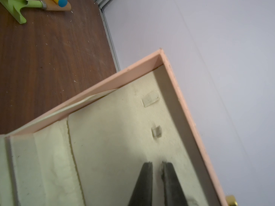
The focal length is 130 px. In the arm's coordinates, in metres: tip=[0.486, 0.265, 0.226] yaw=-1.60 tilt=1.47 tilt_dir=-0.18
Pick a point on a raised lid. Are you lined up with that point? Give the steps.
Raised lid: pixel (182, 101)
Where the gripper would land if lowered straight down: (70, 192)
Error right in the image ≈ -0.020 m (measured in the arm's xy plane; from this camera angle, the point appears right of the landing spot)
Error up in the image ≈ 0.024 m
Image right, in the arm's axes = (cos(yaw), sin(yaw)) = (cos(-1.60), sin(-1.60)) = (-0.029, -1.000)
Image up, in the arm's axes = (-sin(yaw), cos(yaw)) = (1.000, -0.029)
Move = error right × image right + error up × image up = -0.020 × (-0.029, -1.000) + 0.024 × (1.000, -0.029) = (0.025, 0.019) m
New position = tip + move = (0.486, 0.265) + (0.025, 0.019) = (0.511, 0.284) m
Length of the move = √(0.025² + 0.019²) = 0.031 m
Lined up (within 0.02 m)? 0.031 ≥ 0.02, so no
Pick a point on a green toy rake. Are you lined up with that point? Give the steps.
Green toy rake: pixel (16, 4)
Where the gripper would land if lowered straight down: (70, 192)
Error right in the image ≈ -0.217 m
Error up in the image ≈ 0.257 m
Image right, in the arm's axes = (cos(yaw), sin(yaw)) = (cos(-1.60), sin(-1.60)) = (-0.029, -1.000)
Image up, in the arm's axes = (-sin(yaw), cos(yaw)) = (1.000, -0.029)
Move = error right × image right + error up × image up = -0.217 × (-0.029, -1.000) + 0.257 × (1.000, -0.029) = (0.263, 0.210) m
New position = tip + move = (0.486, 0.265) + (0.263, 0.210) = (0.749, 0.475) m
Length of the move = √(0.263² + 0.210²) = 0.337 m
Lined up (within 0.02 m)? 0.337 ≥ 0.02, so no
